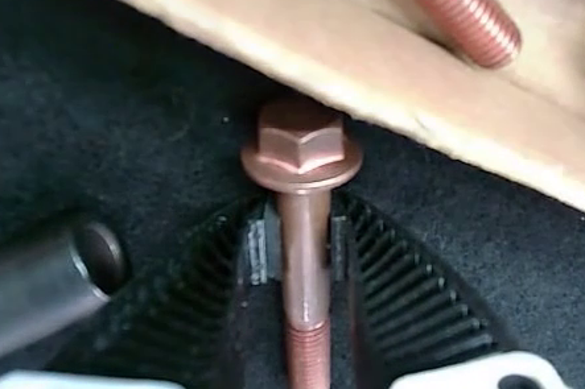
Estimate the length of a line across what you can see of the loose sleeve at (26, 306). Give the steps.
Physical size: about 2.0 cm
Edges: (0, 252), (42, 338)
Size in the image = sqrt((42 - 0)^2 + (338 - 252)^2) = 96 px
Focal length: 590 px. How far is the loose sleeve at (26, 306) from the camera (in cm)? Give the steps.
Depth = focal length * physical size / size in the image = 590 * 2.0 / 96 = 12.3 cm
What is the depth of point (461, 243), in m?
0.134
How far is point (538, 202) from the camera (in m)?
0.132
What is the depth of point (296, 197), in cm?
11.2
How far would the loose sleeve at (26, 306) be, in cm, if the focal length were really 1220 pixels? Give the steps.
Depth = focal length * physical size / size in the image = 1220 * 2.0 / 96 = 25.4 cm
